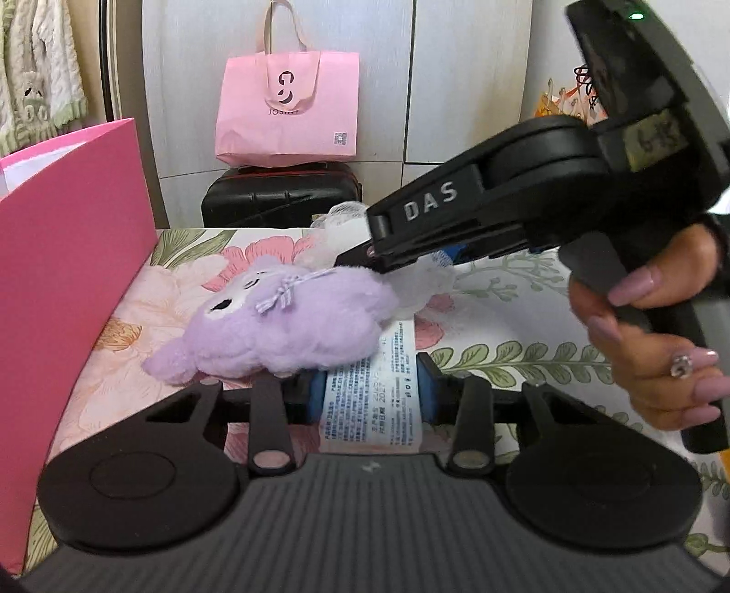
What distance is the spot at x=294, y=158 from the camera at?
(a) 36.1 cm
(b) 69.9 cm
(b)
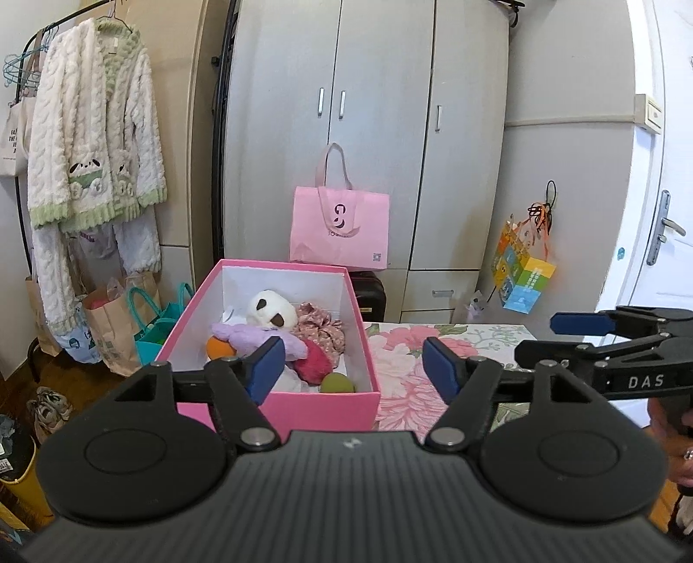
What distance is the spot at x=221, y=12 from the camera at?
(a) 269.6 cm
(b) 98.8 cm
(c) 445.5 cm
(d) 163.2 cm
(b)
